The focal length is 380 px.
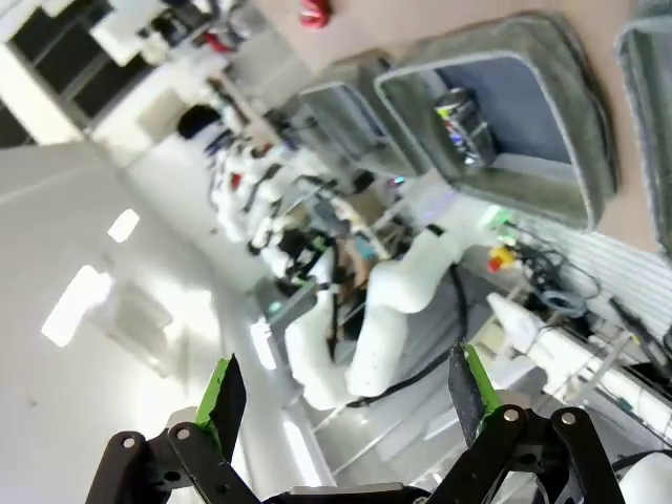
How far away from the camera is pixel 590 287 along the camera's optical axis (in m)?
0.810

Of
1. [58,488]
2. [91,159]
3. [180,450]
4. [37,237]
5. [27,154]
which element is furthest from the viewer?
[91,159]

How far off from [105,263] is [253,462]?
8.020ft

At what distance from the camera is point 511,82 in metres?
0.381

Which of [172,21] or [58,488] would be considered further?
[172,21]

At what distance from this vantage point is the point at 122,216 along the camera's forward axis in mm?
4842

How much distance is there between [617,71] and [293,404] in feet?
15.388

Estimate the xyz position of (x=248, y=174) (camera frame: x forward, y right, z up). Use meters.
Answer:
(2.386, -0.549, 0.558)

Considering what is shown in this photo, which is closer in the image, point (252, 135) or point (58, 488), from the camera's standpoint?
point (58, 488)

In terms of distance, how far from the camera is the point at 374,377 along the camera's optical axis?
95.1cm

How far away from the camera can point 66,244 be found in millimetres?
2993

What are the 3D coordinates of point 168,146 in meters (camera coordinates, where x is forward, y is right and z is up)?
(5.663, -2.686, 1.873)

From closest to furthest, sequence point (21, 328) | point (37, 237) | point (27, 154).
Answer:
1. point (21, 328)
2. point (37, 237)
3. point (27, 154)

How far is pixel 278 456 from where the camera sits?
3189 millimetres

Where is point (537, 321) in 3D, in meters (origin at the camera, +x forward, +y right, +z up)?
(1.037, 0.612, -0.181)

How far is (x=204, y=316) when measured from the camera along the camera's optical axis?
15.300ft

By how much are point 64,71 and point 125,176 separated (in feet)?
7.206

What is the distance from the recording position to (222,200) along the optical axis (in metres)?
2.472

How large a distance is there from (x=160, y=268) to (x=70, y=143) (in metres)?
2.855

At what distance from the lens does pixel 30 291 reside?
2.093m

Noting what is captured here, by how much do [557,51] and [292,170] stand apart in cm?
227.4

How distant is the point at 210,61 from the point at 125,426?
17.842ft
